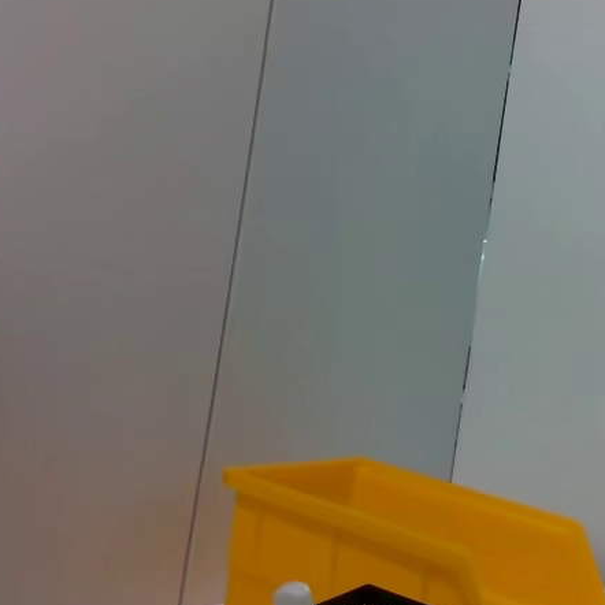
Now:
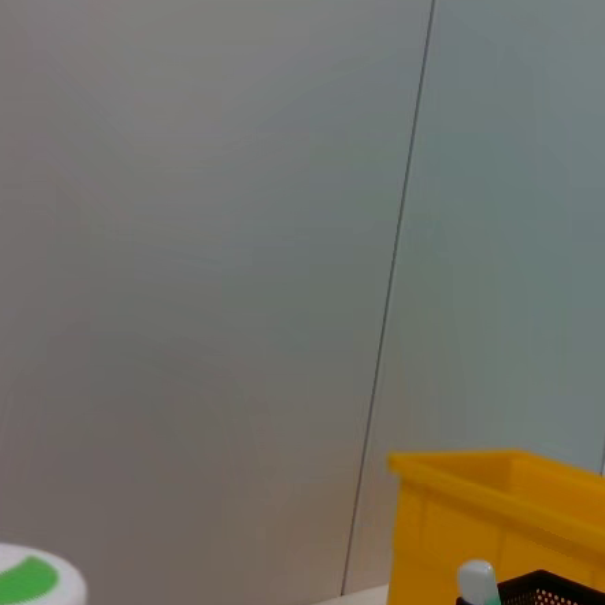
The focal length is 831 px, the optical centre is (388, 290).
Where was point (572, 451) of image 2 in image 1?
[422, 451]
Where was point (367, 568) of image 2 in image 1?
[206, 585]
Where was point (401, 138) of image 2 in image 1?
[239, 140]
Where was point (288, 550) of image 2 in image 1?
[116, 573]
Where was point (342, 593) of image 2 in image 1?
out of view
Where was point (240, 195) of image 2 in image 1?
[55, 197]
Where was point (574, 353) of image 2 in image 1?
[423, 355]
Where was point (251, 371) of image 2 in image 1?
[70, 386]
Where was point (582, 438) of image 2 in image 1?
[431, 438]
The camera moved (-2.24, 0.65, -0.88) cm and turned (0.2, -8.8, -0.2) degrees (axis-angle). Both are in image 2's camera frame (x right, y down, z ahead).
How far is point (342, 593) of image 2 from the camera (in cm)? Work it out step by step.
In image 1: out of view, so can't triangulate
Depth: about 61.7 cm
